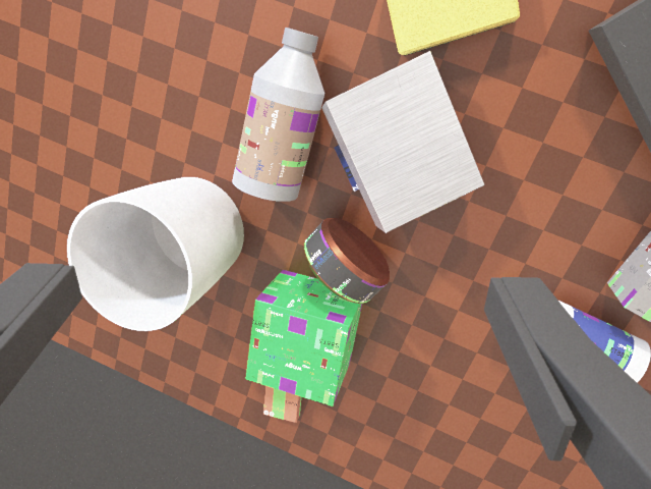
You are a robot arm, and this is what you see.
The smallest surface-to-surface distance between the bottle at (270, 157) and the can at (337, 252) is 34 millimetres.
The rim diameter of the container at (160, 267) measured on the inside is 121 millimetres.
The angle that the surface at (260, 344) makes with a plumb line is 90°.
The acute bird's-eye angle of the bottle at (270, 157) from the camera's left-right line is 74°.
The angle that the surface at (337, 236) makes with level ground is 89°.
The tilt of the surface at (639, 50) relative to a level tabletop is 0°.
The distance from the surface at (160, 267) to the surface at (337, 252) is 234 millimetres.
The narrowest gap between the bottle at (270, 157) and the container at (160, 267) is 34 millimetres.
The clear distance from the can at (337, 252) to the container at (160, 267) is 82 millimetres.
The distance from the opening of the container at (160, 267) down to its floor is 123 millimetres.
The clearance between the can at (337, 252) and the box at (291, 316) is 14 millimetres.
